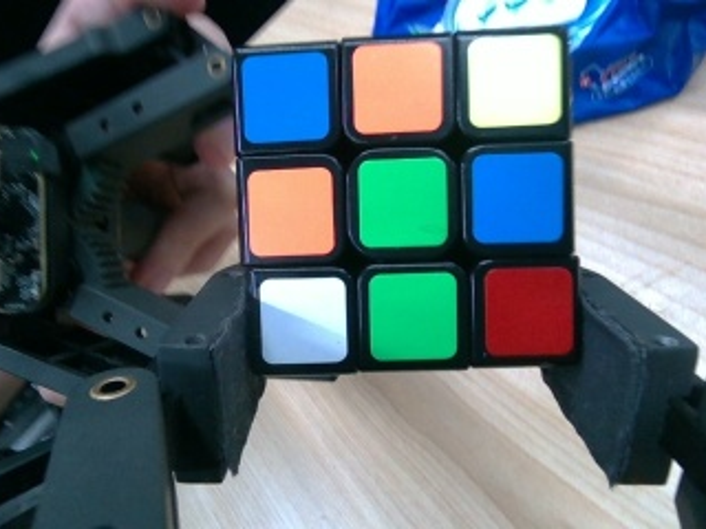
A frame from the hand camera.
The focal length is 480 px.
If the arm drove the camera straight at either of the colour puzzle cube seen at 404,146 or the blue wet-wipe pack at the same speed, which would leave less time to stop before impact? the colour puzzle cube
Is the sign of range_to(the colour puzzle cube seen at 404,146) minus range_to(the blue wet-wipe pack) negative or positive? negative
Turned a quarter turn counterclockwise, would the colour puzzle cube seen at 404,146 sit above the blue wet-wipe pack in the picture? no
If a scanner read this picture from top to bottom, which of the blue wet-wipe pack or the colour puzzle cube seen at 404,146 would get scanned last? the colour puzzle cube
